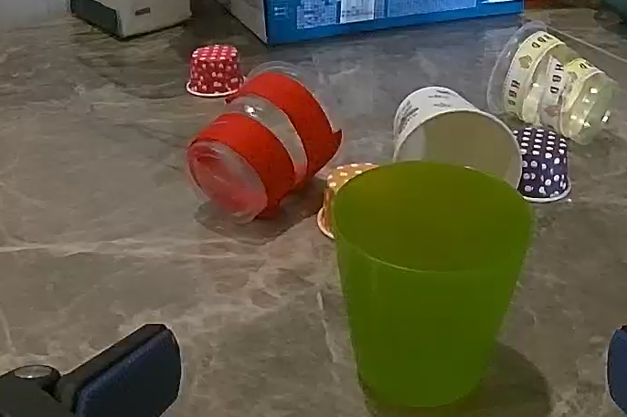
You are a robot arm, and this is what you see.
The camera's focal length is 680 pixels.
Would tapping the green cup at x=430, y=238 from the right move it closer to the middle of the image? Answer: yes
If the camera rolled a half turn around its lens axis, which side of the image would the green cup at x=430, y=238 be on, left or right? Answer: left
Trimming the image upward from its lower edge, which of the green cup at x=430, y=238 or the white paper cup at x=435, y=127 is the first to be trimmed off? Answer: the green cup
